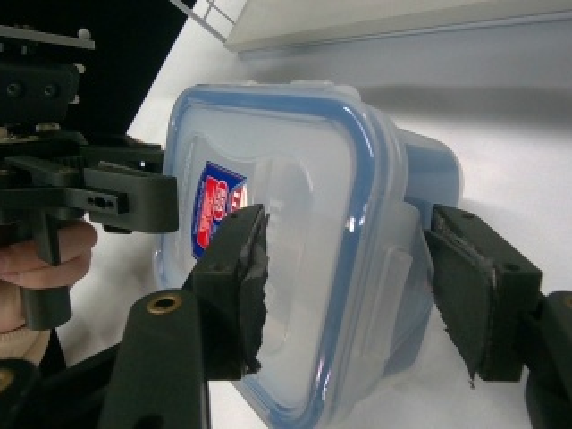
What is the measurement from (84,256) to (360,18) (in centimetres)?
20.6

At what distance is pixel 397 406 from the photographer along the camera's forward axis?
0.420 feet

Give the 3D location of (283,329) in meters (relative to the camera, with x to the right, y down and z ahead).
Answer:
(0.000, 0.026, 0.090)

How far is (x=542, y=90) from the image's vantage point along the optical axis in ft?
0.421

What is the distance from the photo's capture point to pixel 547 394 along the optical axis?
0.060 metres

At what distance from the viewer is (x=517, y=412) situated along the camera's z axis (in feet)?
0.336

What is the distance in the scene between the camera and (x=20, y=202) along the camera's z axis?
0.162 meters

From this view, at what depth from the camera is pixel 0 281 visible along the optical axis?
24.4cm

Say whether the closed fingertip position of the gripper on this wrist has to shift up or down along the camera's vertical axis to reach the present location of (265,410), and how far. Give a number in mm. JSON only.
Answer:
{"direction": "down", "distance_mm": 40}

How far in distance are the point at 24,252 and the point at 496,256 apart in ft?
0.764

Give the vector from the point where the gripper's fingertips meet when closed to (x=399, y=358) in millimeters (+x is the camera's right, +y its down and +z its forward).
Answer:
(16, 36, 2)

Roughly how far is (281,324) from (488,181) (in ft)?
0.300

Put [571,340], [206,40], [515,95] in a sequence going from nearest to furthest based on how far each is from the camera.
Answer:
1. [571,340]
2. [515,95]
3. [206,40]

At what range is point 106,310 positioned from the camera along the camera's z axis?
1.037ft

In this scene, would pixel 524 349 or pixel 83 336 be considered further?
pixel 83 336

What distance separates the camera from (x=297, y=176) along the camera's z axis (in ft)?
0.296

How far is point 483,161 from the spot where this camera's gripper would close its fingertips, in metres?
0.065

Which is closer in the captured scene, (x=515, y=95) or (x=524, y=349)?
(x=524, y=349)

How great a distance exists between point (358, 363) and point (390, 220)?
0.104ft

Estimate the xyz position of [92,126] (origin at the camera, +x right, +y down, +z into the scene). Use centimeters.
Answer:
(-28.3, -13.0, 59.0)

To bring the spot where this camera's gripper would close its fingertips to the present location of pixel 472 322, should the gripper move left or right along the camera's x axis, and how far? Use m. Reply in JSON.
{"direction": "right", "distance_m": 0.019}

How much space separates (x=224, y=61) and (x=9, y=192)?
8.51 inches

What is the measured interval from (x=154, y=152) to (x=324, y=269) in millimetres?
164

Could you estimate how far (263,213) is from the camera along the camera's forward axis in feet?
0.315

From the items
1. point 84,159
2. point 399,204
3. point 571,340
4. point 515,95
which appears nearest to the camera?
point 571,340

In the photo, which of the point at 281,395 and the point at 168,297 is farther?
the point at 281,395

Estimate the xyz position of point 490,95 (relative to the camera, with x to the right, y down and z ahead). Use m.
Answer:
(0.078, -0.045, 0.142)
